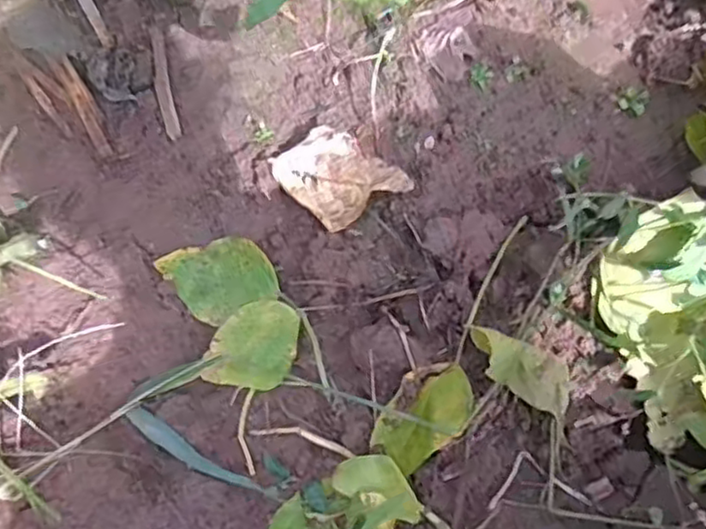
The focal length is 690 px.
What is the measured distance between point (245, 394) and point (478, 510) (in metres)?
0.173

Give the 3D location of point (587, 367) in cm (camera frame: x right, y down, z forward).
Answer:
(16.5, 7.3, 48.4)

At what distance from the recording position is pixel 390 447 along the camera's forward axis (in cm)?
46.2

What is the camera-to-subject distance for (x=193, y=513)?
424mm

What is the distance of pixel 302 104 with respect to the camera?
0.581 meters

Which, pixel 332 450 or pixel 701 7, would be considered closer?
pixel 332 450

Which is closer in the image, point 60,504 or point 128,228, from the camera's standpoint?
point 60,504

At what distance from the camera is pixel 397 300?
0.499 metres

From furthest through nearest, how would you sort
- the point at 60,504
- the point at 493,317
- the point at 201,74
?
the point at 201,74 > the point at 493,317 > the point at 60,504

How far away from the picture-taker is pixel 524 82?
583 mm

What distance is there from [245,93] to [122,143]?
0.108 m

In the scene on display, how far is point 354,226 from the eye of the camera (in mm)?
512

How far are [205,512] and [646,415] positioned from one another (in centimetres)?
29.9

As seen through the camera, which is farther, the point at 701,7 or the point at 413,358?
the point at 701,7

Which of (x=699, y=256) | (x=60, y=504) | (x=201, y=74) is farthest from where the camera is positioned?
(x=201, y=74)

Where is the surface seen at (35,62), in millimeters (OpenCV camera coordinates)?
(-267, -170, 577)

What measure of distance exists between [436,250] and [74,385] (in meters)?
0.267

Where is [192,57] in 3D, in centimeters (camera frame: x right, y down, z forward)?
(-13.6, -17.6, 58.3)

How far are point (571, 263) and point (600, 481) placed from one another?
15.0cm

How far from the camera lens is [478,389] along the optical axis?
49.5 cm

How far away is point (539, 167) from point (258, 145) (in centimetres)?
22.6

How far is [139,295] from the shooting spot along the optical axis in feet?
1.618

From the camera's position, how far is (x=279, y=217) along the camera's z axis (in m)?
0.542
